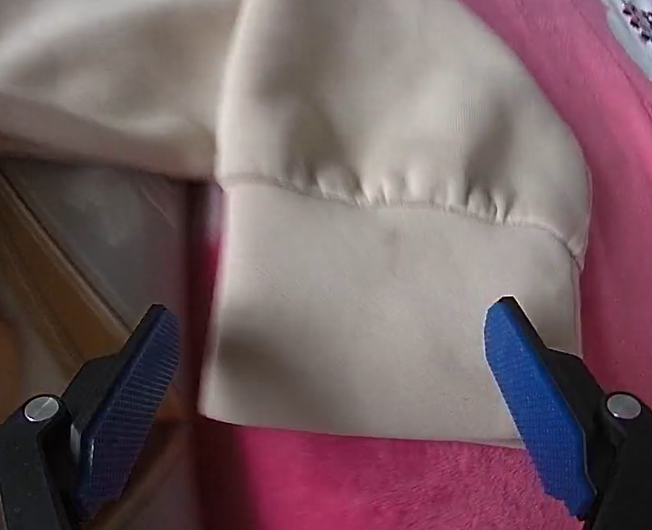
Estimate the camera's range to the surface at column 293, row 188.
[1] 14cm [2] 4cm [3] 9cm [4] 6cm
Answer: 1
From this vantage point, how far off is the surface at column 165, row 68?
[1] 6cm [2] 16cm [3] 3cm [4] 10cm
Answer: 2
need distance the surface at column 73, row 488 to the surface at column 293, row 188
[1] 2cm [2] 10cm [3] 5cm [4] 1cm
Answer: 2
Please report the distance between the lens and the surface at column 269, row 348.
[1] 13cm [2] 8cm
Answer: 1
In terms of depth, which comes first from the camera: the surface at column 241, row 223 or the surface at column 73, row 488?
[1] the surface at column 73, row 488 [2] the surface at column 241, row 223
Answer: 1
